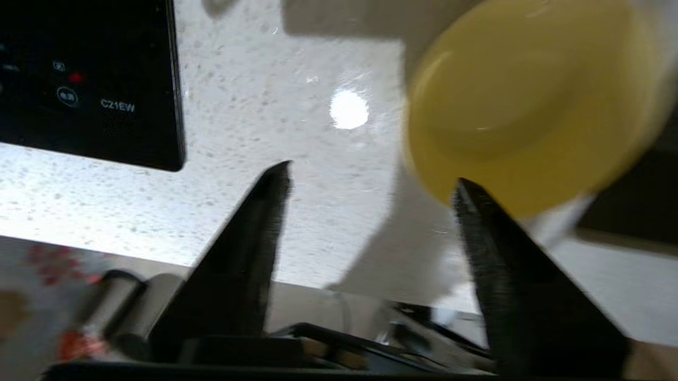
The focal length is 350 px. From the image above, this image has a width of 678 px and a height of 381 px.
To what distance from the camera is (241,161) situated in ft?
0.865

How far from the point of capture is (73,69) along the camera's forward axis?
22.7cm

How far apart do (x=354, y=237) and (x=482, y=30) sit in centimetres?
18.2

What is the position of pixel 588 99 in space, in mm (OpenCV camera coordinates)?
(142, -55, 195)

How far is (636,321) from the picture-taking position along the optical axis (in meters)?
0.346

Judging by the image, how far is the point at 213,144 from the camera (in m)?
0.257

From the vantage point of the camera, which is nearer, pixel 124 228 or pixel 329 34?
pixel 329 34

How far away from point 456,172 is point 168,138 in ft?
0.672

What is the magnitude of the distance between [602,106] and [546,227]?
128 mm

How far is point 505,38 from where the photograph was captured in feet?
0.649

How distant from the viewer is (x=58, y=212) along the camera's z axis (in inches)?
11.53

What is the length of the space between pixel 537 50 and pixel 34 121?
34.3 cm

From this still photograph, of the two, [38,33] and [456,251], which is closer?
[38,33]

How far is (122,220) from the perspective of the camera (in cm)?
29.5

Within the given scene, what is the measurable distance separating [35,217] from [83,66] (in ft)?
0.520

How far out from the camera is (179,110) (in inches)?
9.51

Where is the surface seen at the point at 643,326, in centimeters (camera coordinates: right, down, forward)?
(31.0, 13.5, 34.7)

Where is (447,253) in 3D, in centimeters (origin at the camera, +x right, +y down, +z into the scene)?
(9.6, 5.2, 30.6)

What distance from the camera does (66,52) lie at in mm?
222

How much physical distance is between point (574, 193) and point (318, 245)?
0.194 m

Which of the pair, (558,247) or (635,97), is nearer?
(635,97)
